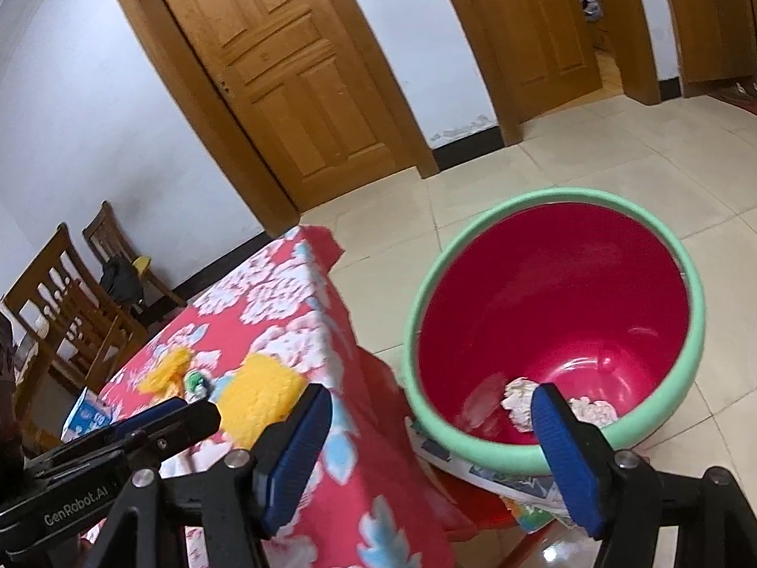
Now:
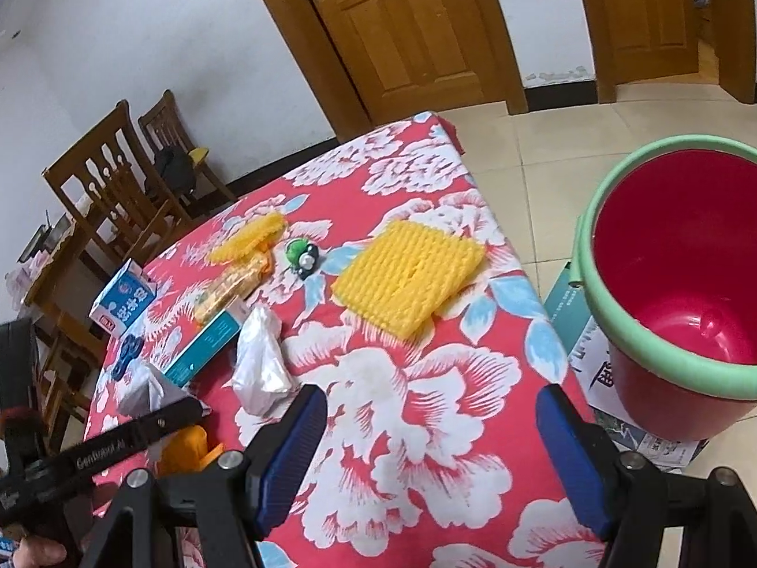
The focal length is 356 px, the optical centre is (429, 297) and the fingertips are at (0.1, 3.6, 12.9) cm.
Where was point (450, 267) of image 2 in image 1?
[275, 394]
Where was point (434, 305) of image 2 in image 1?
[266, 426]
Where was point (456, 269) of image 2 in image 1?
[279, 396]
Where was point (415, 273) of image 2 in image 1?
[256, 401]
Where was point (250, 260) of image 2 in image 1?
[167, 391]
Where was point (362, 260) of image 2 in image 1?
[228, 392]
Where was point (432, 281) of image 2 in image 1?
[264, 408]
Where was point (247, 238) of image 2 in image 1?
[162, 372]
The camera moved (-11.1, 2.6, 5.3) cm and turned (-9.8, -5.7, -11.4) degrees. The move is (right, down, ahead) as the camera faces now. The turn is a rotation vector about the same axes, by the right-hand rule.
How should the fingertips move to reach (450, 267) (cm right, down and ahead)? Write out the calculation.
In image 1: (275, 394)
Lens distortion: too large to triangulate
Depth by eye ~ 20.9 cm
Right of the camera = (x - centre x) * depth / focal length = (450 - 429) * 20.9 / 356 = 1.2 cm
Down from the camera = (y - centre y) * depth / focal length = (267 - 297) * 20.9 / 356 = -1.8 cm
From the fingertips = (right, down, depth) - fingertips = (1.2, -1.8, 20.9) - (0.1, 3.6, 12.9) = (1.1, -5.4, 8.0) cm
Would closing now pinch that exact spot? no
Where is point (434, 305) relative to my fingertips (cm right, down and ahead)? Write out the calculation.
In image 1: (266, 426)
Lens distortion: too large to triangulate
Depth by eye ~ 19.9 cm
Right of the camera = (x - centre x) * depth / focal length = (434 - 429) * 19.9 / 356 = 0.3 cm
Down from the camera = (y - centre y) * depth / focal length = (305 - 297) * 19.9 / 356 = 0.4 cm
From the fingertips = (right, down, depth) - fingertips = (0.3, 0.4, 19.9) - (0.1, 3.6, 12.9) = (0.2, -3.2, 7.0) cm
Would closing now pinch that exact spot? no
